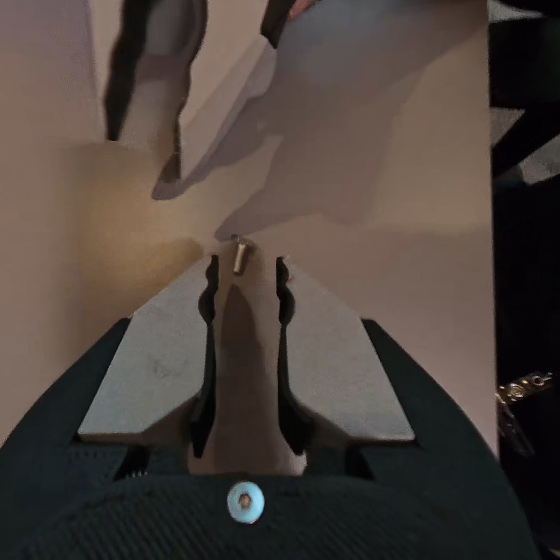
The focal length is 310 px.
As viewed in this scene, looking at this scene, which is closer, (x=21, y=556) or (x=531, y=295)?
(x=21, y=556)

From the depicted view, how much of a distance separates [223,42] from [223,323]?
0.127m

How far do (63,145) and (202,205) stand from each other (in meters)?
0.095

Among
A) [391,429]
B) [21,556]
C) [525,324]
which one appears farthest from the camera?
[525,324]

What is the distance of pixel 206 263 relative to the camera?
12.0 centimetres

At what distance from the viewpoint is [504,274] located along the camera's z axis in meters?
0.293

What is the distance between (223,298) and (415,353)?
0.373 feet

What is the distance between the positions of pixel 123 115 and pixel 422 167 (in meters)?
0.176

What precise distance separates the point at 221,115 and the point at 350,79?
0.131m

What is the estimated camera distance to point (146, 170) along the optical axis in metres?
0.184

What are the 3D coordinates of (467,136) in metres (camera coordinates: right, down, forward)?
(0.118, -0.092, 0.215)

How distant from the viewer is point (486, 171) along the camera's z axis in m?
0.212

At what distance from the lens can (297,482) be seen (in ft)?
0.170

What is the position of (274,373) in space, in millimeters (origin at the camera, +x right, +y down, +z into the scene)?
(-5, 52, 171)

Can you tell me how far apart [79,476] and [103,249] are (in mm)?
148

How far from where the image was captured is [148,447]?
60 millimetres

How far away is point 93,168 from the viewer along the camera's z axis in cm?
18.0

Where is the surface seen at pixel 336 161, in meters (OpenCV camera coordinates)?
(0.033, -0.074, 0.201)

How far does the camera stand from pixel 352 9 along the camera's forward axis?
0.225m

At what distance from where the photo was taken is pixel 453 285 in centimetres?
19.4

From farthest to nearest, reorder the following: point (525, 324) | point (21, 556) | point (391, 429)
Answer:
point (525, 324) → point (391, 429) → point (21, 556)
